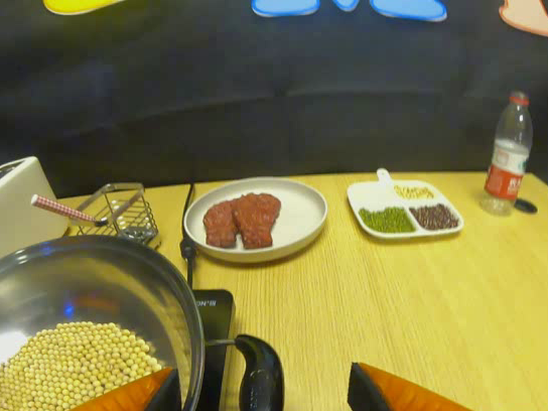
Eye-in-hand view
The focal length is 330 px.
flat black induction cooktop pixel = [216, 316]
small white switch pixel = no small white switch in this image
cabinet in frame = no
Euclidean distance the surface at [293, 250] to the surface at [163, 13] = 0.507 m
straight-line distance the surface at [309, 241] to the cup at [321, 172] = not found
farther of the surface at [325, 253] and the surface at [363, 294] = the surface at [325, 253]
